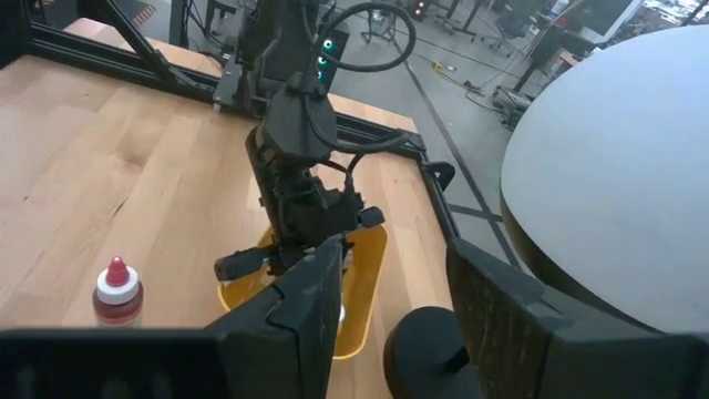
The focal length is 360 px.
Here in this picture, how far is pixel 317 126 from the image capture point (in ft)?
0.974

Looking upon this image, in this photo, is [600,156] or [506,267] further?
[600,156]

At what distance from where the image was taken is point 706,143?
7.40 inches

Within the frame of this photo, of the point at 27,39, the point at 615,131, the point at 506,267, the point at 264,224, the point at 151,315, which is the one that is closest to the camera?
the point at 506,267

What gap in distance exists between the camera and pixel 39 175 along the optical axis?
0.421 meters

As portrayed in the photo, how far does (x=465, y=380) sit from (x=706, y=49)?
359mm

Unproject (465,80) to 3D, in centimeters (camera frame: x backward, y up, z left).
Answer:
(-436.7, 144.7, -137.7)

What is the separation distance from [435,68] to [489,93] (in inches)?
28.12

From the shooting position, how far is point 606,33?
3.628 metres

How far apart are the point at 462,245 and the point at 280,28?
0.321m

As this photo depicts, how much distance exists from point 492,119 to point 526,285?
4.226m

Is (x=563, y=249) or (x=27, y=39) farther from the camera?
(x=27, y=39)

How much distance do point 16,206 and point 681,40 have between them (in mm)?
592

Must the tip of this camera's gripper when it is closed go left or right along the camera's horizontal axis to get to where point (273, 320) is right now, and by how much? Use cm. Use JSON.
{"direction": "left", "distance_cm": 2.4}

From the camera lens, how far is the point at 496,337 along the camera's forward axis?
2.91 inches

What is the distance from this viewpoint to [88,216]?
0.406 m

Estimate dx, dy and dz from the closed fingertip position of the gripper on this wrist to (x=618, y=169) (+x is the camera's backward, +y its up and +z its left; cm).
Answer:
(-9.8, 3.6, -14.4)

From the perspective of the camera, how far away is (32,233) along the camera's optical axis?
14.55 inches

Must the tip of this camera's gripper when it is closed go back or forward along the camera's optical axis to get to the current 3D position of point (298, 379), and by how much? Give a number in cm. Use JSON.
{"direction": "back", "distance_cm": 4.3}

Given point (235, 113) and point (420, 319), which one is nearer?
point (420, 319)

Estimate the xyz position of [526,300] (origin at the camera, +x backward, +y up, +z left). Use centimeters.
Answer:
(-6.6, -1.9, -3.2)

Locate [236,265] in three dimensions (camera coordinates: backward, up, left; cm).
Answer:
(-31.3, -5.8, 10.2)

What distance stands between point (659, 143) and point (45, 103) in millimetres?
694

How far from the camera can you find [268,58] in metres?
0.351

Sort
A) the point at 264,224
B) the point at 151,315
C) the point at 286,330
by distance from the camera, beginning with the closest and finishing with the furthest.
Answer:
1. the point at 286,330
2. the point at 151,315
3. the point at 264,224

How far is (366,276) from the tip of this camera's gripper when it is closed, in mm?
331

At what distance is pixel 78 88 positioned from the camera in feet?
1.829
